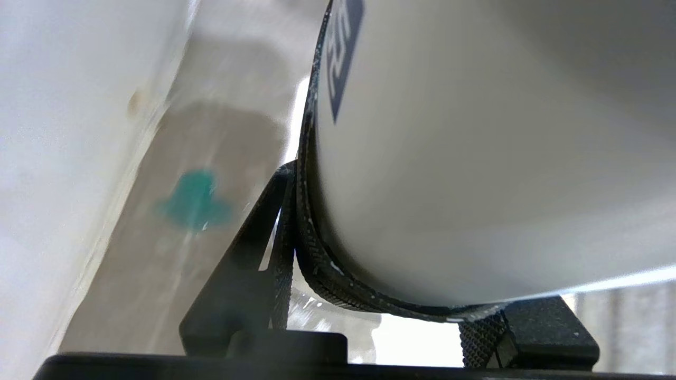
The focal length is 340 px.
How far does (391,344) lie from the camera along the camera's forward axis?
0.893ft

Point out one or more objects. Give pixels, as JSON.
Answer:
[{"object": "teal blot", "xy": [195, 203]}, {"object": "wide white cylinder", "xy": [475, 158]}]
